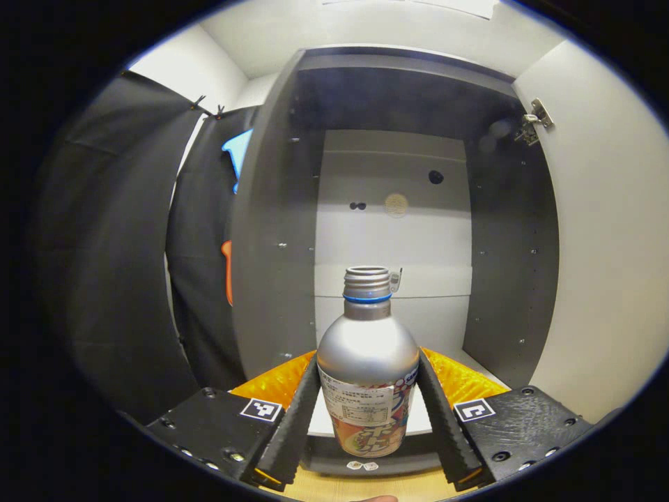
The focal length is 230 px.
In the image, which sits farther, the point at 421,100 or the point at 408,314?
the point at 408,314

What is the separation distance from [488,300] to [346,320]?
35.8 centimetres

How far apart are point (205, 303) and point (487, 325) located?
2.623ft

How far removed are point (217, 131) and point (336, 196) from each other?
76.8 centimetres

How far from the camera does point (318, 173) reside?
43.8cm

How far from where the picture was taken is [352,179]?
45.9 cm

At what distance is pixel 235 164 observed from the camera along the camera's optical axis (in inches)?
28.23

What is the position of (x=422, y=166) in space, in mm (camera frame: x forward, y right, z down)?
(446, 193, -220)

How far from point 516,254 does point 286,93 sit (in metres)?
0.403

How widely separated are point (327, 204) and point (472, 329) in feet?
1.419

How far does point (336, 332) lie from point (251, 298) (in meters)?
0.102

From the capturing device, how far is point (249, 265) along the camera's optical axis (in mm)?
178

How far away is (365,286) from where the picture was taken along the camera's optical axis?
108 mm

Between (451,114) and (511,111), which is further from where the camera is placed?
(451,114)

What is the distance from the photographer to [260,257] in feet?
0.660

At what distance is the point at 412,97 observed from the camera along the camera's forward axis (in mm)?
270

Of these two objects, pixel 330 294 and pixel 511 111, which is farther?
pixel 330 294

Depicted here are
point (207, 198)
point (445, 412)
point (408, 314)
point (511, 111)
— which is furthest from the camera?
point (207, 198)

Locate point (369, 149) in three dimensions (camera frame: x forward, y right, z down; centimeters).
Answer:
(46.0, 7.2, -26.5)

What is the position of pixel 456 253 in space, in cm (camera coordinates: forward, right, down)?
(42.2, 25.6, 0.5)

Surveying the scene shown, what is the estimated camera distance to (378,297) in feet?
0.353

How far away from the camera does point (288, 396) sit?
0.290ft

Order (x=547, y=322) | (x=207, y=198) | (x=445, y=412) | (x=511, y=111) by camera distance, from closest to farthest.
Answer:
(x=445, y=412) → (x=547, y=322) → (x=511, y=111) → (x=207, y=198)
